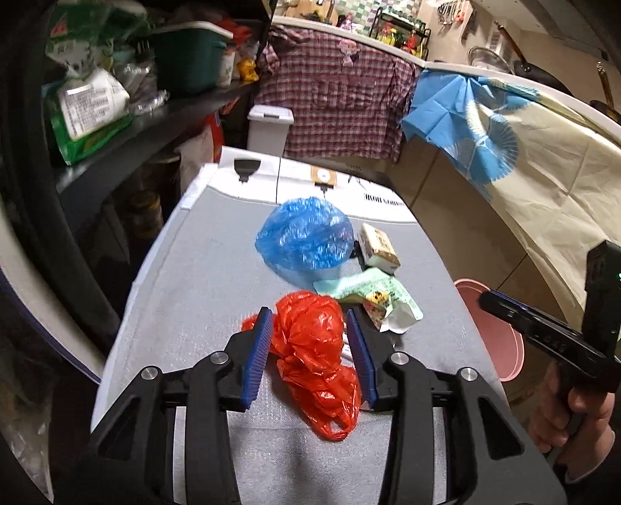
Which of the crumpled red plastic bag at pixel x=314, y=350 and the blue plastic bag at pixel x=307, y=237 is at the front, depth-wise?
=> The crumpled red plastic bag
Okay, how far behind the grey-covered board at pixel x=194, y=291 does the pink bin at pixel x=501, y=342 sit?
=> 0.161 metres
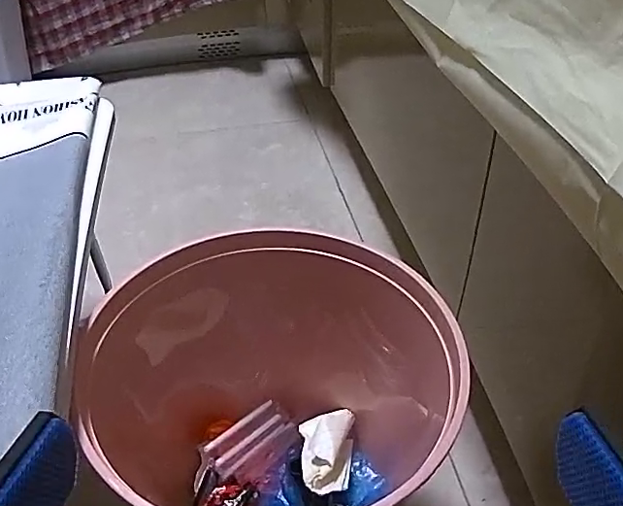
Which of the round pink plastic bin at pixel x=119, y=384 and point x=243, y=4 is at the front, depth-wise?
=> The round pink plastic bin at pixel x=119, y=384
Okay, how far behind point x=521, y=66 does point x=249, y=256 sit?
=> 0.172 metres
